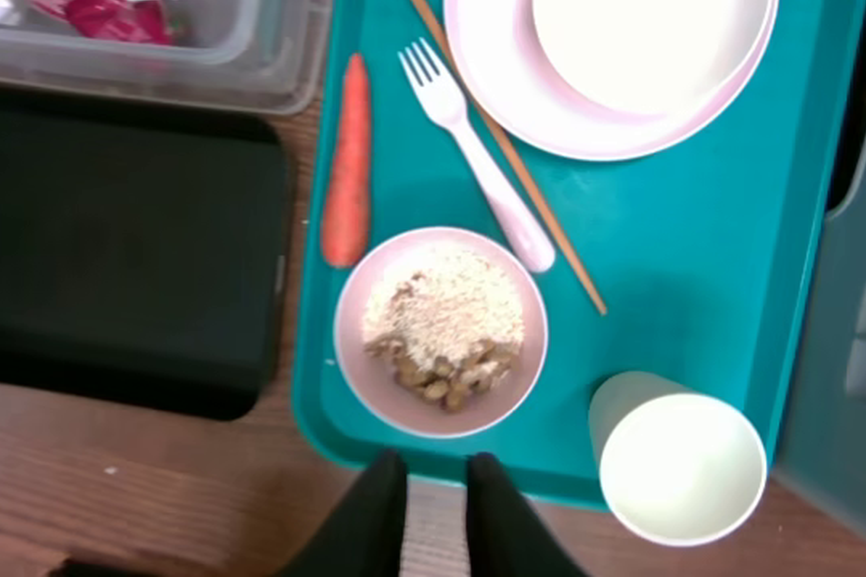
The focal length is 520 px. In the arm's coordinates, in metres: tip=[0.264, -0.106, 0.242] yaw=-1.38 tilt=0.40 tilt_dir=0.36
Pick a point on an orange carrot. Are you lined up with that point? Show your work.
Orange carrot: at (347, 201)
Spot straight below the gripper: (461, 321)
Offset right in the image ≈ -0.070 m
Offset up in the image ≈ 0.072 m
Image right, in the arm's axes = (cos(yaw), sin(yaw)) = (cos(-1.38), sin(-1.38)) = (0.190, -0.982)
Image up, in the arm's axes = (-sin(yaw), cos(yaw)) = (0.982, 0.190)
Move = offset right * image right + offset up * image up = -0.070 * (0.190, -0.982) + 0.072 * (0.982, 0.190) = (0.057, 0.082) m
Target = tip + move = (0.264, -0.106) + (0.057, 0.082) = (0.321, -0.024) m
Length of the move = sqrt(0.057^2 + 0.082^2) = 0.100 m
Lined up (within 0.02 m)? 0.100 >= 0.02, so no
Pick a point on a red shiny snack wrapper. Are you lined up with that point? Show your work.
Red shiny snack wrapper: at (98, 24)
Spot straight below the gripper: (461, 321)
Offset right in the image ≈ -0.217 m
Offset up in the image ≈ 0.175 m
Image right, in the arm's axes = (cos(yaw), sin(yaw)) = (cos(-1.38), sin(-1.38)) = (0.190, -0.982)
Image up, in the arm's axes = (-sin(yaw), cos(yaw)) = (0.982, 0.190)
Move = offset right * image right + offset up * image up = -0.217 * (0.190, -0.982) + 0.175 * (0.982, 0.190) = (0.131, 0.246) m
Target = tip + move = (0.264, -0.106) + (0.131, 0.246) = (0.395, 0.140) m
Length of the move = sqrt(0.131^2 + 0.246^2) = 0.279 m
Lined up (within 0.02 m)? 0.279 >= 0.02, so no
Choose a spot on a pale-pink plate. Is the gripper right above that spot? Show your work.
Pale-pink plate: at (394, 402)
Spot straight below the gripper: (461, 321)
Offset right in the image ≈ -0.040 m
Offset up in the image ≈ -0.048 m
Image right, in the arm's axes = (cos(yaw), sin(yaw)) = (cos(-1.38), sin(-1.38)) = (0.190, -0.982)
Image up, in the arm's axes = (-sin(yaw), cos(yaw)) = (0.982, 0.190)
Move = offset right * image right + offset up * image up = -0.040 * (0.190, -0.982) + (-0.048) * (0.982, 0.190) = (-0.055, 0.030) m
Target = tip + move = (0.264, -0.106) + (-0.055, 0.030) = (0.209, -0.076) m
Length of the move = sqrt((-0.055)^2 + 0.030^2) = 0.063 m
Lined up (within 0.02 m)? 0.063 >= 0.02, so no
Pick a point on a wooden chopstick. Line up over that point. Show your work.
Wooden chopstick: at (447, 55)
Spot straight below the gripper: (461, 321)
Offset right in the image ≈ -0.011 m
Offset up in the image ≈ 0.163 m
Image right, in the arm's axes = (cos(yaw), sin(yaw)) = (cos(-1.38), sin(-1.38)) = (0.190, -0.982)
Image up, in the arm's axes = (-sin(yaw), cos(yaw)) = (0.982, 0.190)
Move = offset right * image right + offset up * image up = -0.011 * (0.190, -0.982) + 0.163 * (0.982, 0.190) = (0.158, 0.042) m
Target = tip + move = (0.264, -0.106) + (0.158, 0.042) = (0.422, -0.064) m
Length of the move = sqrt(0.158^2 + 0.042^2) = 0.163 m
Lined up to begin with (within 0.02 m)? 0.163 >= 0.02, so no
